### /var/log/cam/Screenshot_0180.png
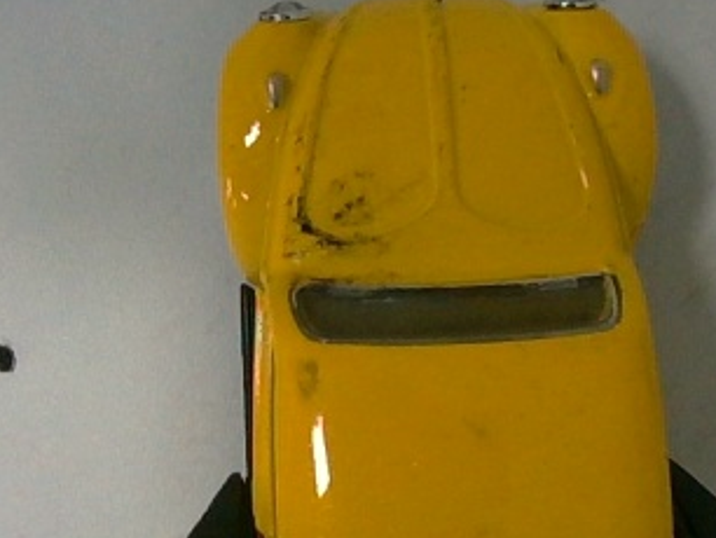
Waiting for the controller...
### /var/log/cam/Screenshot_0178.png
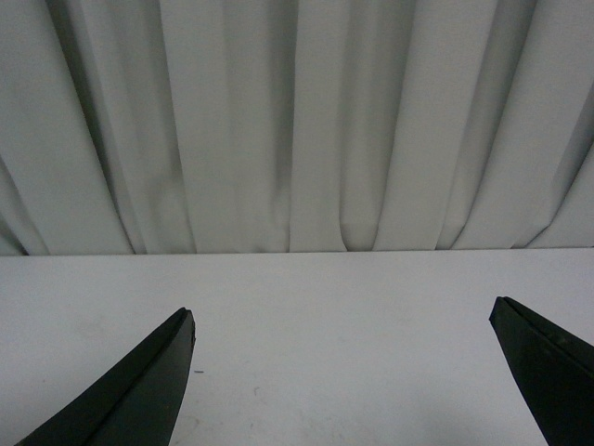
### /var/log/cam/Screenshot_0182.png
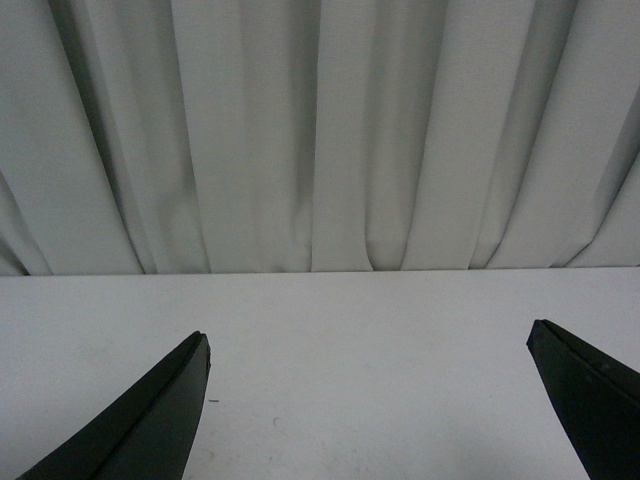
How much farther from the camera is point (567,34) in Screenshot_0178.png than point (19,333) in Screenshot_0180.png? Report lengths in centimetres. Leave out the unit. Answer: 26.7
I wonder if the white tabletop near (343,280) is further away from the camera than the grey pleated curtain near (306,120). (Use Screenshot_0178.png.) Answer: yes
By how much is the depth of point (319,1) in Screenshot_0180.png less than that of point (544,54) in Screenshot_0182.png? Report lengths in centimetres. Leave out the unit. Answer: 29.4
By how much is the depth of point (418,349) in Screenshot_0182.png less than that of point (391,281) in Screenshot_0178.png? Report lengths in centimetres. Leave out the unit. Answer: 6.9
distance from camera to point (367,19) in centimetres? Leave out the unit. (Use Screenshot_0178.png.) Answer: 38.5
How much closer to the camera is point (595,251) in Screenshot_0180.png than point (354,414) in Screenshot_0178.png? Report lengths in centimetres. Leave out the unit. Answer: 26.0
